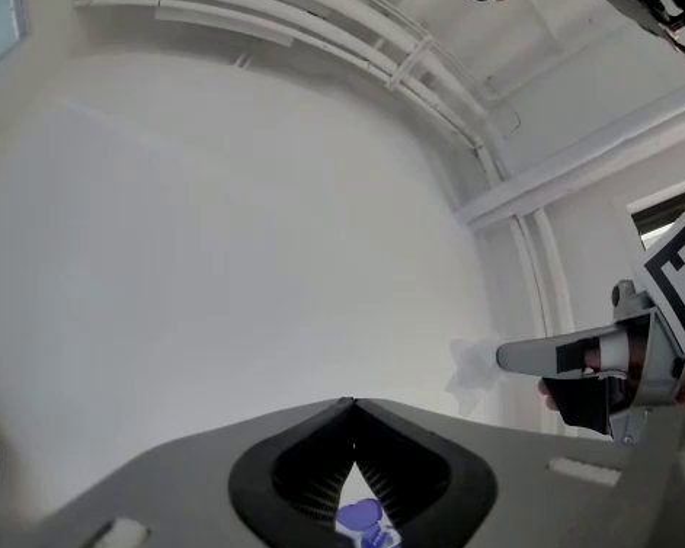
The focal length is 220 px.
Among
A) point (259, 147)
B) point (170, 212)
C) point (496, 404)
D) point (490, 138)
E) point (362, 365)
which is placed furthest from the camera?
point (490, 138)

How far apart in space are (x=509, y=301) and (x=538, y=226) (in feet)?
1.955

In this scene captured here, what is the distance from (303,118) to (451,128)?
47.09 inches

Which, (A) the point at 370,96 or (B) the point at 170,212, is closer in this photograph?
(B) the point at 170,212

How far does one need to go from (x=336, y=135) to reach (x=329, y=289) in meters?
0.868

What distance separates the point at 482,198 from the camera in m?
1.360

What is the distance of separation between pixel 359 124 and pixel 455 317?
51.32 inches

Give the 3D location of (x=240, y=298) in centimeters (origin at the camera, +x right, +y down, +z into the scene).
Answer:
(-29.8, 6.9, 60.7)

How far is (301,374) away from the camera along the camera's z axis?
2.032ft

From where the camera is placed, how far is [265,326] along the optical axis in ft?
2.022

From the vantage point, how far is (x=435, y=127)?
194.5 cm

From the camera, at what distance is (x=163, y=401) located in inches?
16.20

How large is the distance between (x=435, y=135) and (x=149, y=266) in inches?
95.91

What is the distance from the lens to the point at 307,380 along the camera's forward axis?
621mm

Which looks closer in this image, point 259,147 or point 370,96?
point 259,147

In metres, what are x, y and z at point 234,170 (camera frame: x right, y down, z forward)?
(-0.391, -0.382, 0.731)

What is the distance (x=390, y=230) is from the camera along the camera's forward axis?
1.045 metres

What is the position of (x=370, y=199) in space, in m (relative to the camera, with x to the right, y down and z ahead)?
(0.133, -0.363, 1.045)

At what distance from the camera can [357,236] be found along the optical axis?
91.9 centimetres

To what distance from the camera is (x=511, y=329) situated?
1.355 m

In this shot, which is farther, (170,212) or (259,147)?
(259,147)

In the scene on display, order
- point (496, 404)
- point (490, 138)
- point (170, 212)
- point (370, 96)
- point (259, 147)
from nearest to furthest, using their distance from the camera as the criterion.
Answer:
point (170, 212) → point (259, 147) → point (496, 404) → point (490, 138) → point (370, 96)

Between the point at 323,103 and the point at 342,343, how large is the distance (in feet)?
4.376
